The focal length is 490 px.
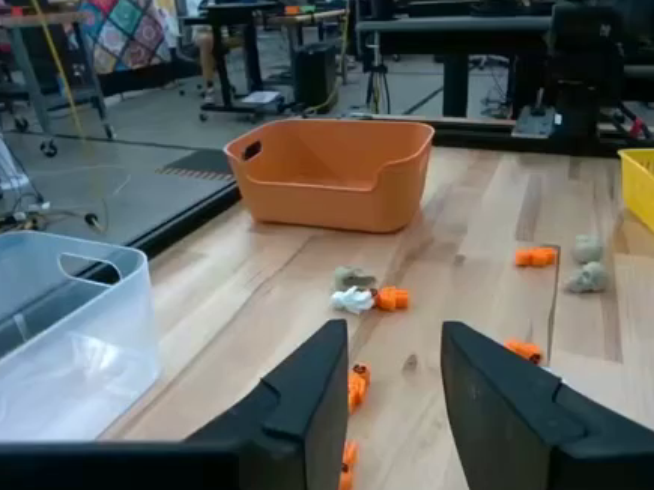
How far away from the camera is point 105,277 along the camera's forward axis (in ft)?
1.258

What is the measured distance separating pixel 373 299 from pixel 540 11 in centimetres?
91.0

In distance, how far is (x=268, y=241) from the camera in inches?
19.24

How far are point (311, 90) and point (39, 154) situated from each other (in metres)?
2.228

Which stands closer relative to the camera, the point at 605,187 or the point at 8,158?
the point at 605,187

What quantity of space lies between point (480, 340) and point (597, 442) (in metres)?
0.038

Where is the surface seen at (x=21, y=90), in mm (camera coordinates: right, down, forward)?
(-2381, -1204, 3933)

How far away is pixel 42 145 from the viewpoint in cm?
406.2

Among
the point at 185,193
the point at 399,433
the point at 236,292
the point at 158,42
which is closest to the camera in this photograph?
the point at 399,433

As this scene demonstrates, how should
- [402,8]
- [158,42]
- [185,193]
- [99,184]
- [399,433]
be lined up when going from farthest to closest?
[158,42] > [99,184] > [185,193] > [402,8] > [399,433]

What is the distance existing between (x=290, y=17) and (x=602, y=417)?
189.58 inches

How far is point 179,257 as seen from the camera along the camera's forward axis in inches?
18.67

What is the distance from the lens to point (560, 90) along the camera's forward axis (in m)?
0.637

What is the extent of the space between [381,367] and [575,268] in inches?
8.00

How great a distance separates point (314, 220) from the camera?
0.497m

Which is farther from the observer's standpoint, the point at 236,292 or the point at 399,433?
the point at 236,292

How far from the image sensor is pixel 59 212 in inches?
113.00

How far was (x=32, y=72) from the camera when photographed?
3761 millimetres

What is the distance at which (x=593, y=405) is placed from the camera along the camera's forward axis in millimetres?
66

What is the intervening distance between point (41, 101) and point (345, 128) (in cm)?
411.1

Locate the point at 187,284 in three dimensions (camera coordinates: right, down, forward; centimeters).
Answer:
(-12.1, 3.5, 42.9)

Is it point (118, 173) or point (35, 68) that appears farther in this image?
point (35, 68)

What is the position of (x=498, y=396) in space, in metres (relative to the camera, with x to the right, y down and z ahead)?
(0.026, 0.023, 0.071)
